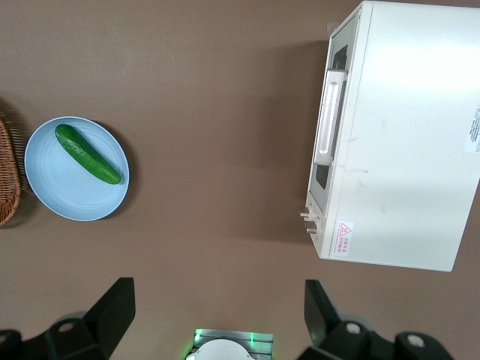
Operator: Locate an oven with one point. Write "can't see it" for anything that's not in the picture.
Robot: [397, 135]
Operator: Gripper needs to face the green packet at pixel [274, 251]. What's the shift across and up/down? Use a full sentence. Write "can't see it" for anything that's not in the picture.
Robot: can't see it
